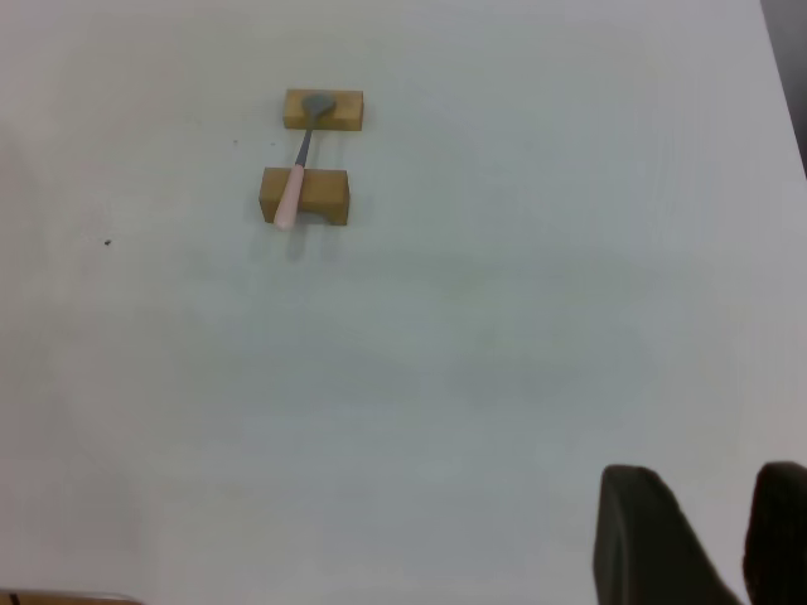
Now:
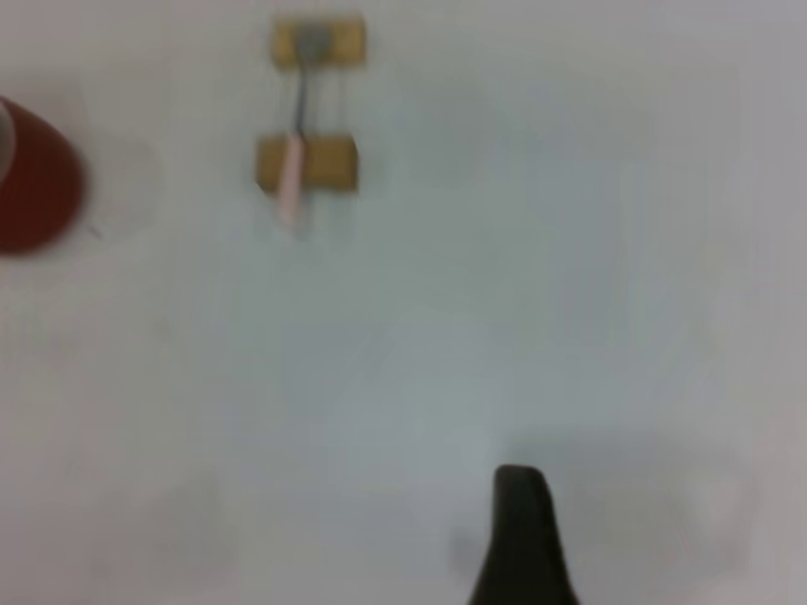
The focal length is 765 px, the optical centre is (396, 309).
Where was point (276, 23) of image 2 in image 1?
[289, 96]
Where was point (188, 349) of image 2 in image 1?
[176, 343]
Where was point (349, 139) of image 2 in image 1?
[345, 174]
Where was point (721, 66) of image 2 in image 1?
[664, 152]
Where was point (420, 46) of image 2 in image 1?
[410, 121]
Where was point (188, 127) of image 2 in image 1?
[202, 166]
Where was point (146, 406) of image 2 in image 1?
[128, 390]
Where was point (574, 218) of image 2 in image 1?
[539, 257]
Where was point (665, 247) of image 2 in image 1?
[619, 284]
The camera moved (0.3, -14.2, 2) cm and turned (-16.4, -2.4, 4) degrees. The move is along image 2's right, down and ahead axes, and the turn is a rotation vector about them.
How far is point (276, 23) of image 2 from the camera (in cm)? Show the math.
Match in image 1: (289, 96)
Lens distortion: small
With the camera's turn undone = (289, 96) rotated by (16.4, 2.4, -4) degrees = (285, -157)
Disparity in y = -157 - 23 = -180 px
Pixels from centre = -157 - 309 = -466 px
Depth = (focal length * move down - pixels from centre * move ahead) / disparity = (765 * (-14.2) - (-466) * 2) / (-180) = (-10863 - (-932)) / (-180) = -9931 / (-180) = 55.2 cm
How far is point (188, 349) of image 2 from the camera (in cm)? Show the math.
Match in image 1: (176, 343)
Lens distortion: small
With the camera's turn undone = (176, 343) rotated by (16.4, 2.4, -4) degrees = (200, 136)
Disparity in y = 136 - 349 = -213 px
Pixels from centre = 136 - 309 = -173 px
Depth = (focal length * move down - pixels from centre * move ahead) / disparity = (765 * (-14.2) - (-173) * 2) / (-213) = (-10863 - (-346)) / (-213) = -10517 / (-213) = 49.4 cm
